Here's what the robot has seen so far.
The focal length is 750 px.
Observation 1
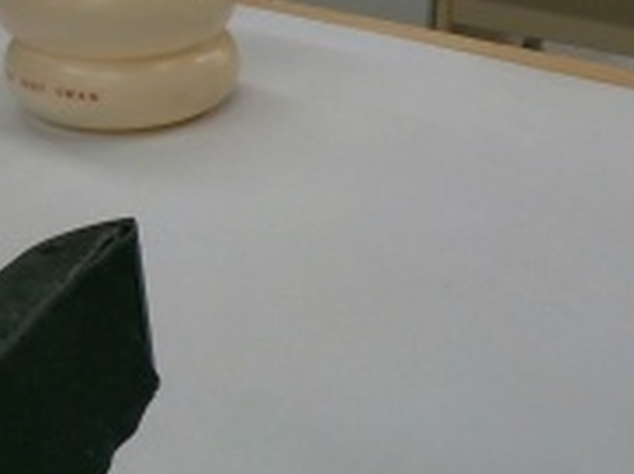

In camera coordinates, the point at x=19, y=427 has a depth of 7.1 cm.
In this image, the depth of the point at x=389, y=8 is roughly 156.0 cm.
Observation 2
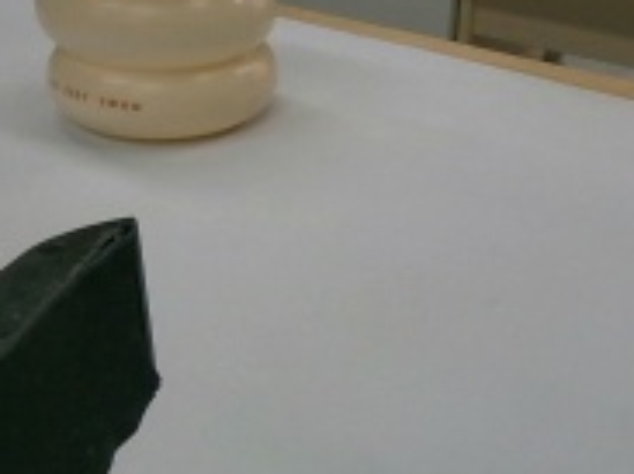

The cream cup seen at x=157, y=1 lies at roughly 31.0 cm from the camera.
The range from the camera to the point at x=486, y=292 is 24.7 cm.
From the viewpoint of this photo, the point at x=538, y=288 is 25.0 cm away.
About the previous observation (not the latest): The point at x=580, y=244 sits 26.5 cm from the camera.
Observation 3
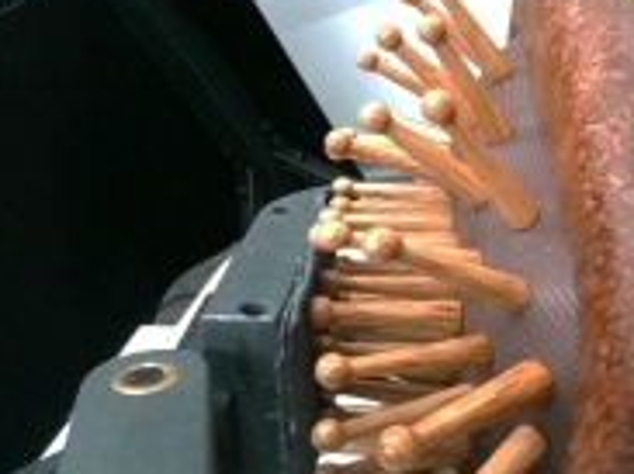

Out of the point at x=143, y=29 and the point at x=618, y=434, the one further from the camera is the point at x=143, y=29.
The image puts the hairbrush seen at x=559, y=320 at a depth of 7.4 cm.
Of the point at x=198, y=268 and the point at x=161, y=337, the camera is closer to the point at x=161, y=337.
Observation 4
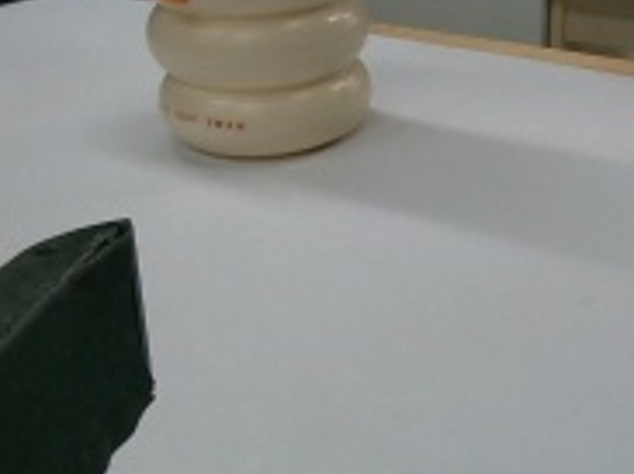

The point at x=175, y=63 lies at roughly 34.3 cm from the camera.
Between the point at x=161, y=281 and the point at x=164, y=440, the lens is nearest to the point at x=164, y=440.
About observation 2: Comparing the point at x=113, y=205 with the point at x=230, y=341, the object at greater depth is the point at x=113, y=205.
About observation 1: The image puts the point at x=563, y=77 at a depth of 41.3 cm.
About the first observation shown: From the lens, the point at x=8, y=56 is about 34.5 cm away.
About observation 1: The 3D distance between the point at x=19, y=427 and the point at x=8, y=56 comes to 30.9 cm.
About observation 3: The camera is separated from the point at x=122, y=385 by 7.5 cm.
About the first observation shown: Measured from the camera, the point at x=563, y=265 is 25.4 cm away.
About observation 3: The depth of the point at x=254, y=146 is 150.5 cm.
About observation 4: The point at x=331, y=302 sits 25.2 cm from the camera.
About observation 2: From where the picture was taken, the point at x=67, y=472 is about 7.7 cm away.
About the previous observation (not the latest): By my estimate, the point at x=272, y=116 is 151.8 cm from the camera.
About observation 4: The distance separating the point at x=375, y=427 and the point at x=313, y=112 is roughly 18.0 cm.
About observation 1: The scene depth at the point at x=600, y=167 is 31.7 cm.
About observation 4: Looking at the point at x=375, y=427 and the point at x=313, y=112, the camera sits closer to the point at x=375, y=427.
